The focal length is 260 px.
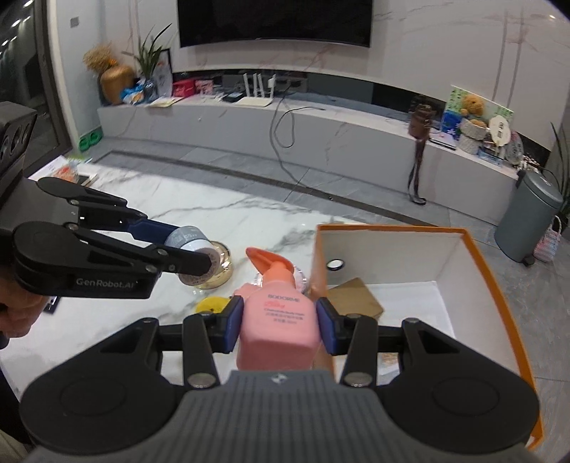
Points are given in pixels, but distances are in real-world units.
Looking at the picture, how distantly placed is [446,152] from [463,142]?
0.157 metres

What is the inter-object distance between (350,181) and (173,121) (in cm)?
125.2

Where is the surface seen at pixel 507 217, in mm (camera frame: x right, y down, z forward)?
(1106, -105, 949)

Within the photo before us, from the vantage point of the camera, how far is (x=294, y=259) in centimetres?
42.0

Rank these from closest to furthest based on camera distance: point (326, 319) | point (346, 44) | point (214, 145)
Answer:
1. point (326, 319)
2. point (346, 44)
3. point (214, 145)

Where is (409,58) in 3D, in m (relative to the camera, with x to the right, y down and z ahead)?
(0.657, -0.921, 1.011)

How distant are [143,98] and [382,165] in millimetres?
1783

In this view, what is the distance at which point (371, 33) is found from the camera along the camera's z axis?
3.302 ft

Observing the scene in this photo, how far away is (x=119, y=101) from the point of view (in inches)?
69.19

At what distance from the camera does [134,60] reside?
1597mm

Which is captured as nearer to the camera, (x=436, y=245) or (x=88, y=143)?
(x=436, y=245)

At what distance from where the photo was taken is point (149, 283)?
0.135 metres

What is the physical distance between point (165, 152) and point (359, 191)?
130.1 centimetres

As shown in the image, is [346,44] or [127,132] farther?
[127,132]

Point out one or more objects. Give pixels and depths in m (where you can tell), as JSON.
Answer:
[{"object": "pink pump bottle", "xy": [280, 320], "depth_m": 0.122}, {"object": "gold-rimmed round container", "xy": [224, 267]}, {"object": "brown flat packet", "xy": [356, 297], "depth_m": 0.307}, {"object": "open box", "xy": [475, 297], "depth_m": 0.270}]

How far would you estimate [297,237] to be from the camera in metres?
0.456

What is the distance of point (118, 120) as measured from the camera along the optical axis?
72.36 inches

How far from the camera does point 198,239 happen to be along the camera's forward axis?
19.3 centimetres
